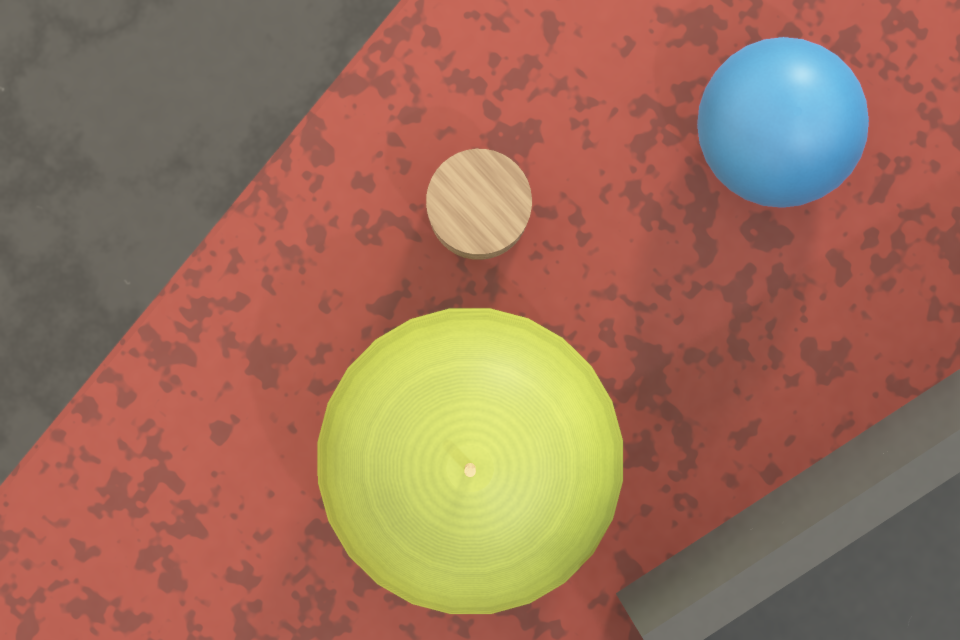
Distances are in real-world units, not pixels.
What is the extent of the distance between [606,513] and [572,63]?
0.411ft

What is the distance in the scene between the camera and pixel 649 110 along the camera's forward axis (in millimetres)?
484

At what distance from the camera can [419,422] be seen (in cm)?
41.6

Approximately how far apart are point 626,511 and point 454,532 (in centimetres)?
8.1

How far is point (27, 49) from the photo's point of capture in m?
1.190

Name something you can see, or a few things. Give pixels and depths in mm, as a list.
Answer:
- ball (783, 122): 442 mm

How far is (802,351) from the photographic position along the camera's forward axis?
1.586 ft

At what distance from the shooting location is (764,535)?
0.431 meters

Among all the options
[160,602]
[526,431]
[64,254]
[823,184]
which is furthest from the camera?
[64,254]

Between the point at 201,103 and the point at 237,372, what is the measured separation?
2.405 feet

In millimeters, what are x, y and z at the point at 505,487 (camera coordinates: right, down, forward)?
(6, 38, 414)

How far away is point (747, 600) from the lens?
1.336 feet

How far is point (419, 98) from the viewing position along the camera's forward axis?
0.484 m

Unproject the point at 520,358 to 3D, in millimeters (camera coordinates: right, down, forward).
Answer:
(9, 9, 424)

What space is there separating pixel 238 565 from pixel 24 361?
2.435 feet

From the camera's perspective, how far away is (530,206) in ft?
1.502

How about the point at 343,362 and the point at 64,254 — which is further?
the point at 64,254

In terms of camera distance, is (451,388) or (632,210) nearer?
(451,388)
